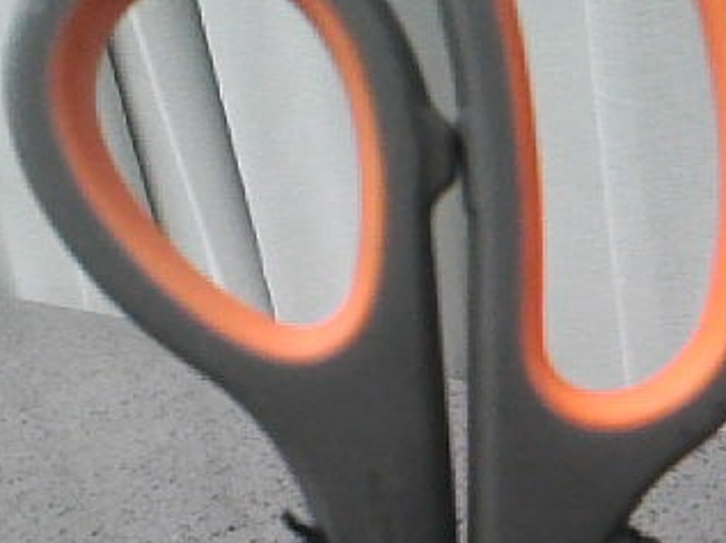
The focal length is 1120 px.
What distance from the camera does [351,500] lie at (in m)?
0.112

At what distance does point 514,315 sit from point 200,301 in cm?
3.1

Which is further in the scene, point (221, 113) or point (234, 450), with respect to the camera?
point (221, 113)

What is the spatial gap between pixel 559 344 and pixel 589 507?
0.362 metres

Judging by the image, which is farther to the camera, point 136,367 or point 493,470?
point 136,367

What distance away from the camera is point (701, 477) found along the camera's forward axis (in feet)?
1.263

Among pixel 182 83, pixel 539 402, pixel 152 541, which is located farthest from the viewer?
pixel 182 83

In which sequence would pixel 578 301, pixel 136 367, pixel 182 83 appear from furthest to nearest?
pixel 136 367
pixel 182 83
pixel 578 301

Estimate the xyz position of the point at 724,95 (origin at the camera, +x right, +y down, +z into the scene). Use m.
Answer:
(0.036, -0.018, 0.112)

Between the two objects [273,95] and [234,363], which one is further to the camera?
[273,95]

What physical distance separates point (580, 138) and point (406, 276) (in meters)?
0.323

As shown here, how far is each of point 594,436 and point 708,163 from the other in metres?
0.280

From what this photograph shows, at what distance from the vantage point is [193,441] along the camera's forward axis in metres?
0.480

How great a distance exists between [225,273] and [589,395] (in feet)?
1.486

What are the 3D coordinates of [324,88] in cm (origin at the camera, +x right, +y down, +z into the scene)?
(-1.6, -7.6, 47.2)

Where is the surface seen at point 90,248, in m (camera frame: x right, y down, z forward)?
(-0.027, -0.002, 0.115)

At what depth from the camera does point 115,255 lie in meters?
0.114

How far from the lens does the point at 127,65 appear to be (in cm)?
55.7

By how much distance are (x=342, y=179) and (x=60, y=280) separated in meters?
0.249

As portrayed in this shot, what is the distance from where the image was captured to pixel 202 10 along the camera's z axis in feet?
1.631

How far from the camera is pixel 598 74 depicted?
1.249 ft

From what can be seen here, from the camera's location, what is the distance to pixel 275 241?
0.527m

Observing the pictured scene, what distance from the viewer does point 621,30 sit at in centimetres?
36.7
